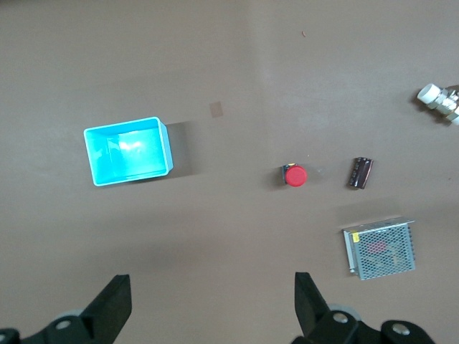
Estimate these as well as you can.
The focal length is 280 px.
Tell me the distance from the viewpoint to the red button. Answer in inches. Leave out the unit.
19.6
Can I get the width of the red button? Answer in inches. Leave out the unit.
1.6
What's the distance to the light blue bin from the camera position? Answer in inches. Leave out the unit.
22.9
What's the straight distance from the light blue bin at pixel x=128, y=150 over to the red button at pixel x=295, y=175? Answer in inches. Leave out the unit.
13.6
